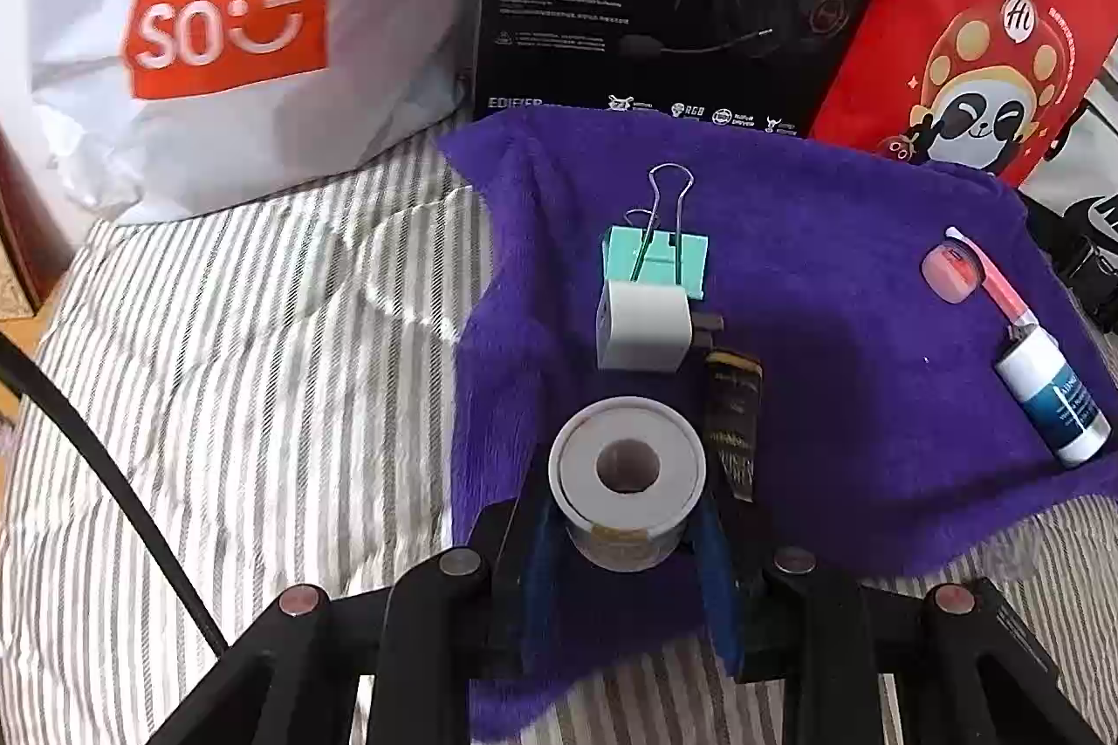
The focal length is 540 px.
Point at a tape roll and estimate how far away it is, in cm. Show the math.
Pixel: (625, 463)
Endpoints: (552, 448), (690, 512)
Size in pixels = sqrt((690 - 552)^2 + (512 - 448)^2) = 152 px
Physical size ≈ 2.8 cm
Depth = focal length * physical size / size in pixels = 540 * 2.8 / 152 = 9.9 cm
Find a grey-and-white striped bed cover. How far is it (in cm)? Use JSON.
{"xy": [262, 357], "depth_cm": 17.1}
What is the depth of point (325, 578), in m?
0.134
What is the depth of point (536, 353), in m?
0.154
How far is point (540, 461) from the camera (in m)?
0.112
